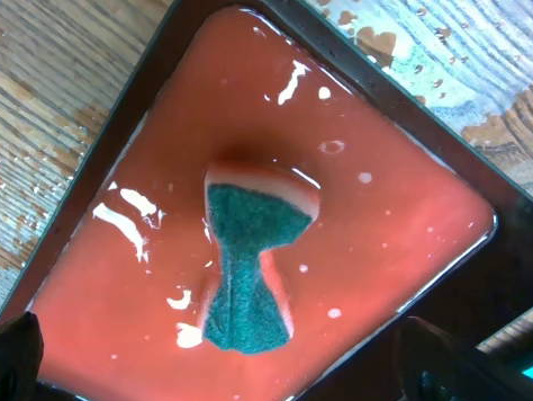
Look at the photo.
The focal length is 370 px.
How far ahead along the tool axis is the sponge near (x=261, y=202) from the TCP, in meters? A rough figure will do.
Roughly 0.07 meters ahead of the tips.

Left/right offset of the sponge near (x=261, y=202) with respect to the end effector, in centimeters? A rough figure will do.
2 centimeters right to line up with the sponge near (x=261, y=202).

